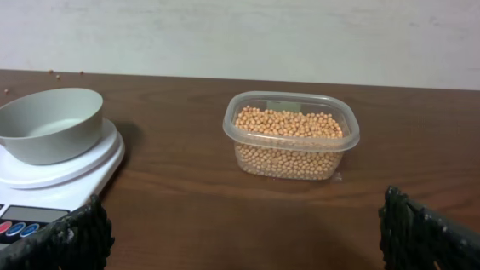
Would nudging the camera leftward bring the white scale at pixel (x=23, y=194) closer to the middle of the view? Yes.
If someone blew on the white scale at pixel (x=23, y=194) from the side facing away from the middle of the photo, which way would it drift in the image, left or right? Right.
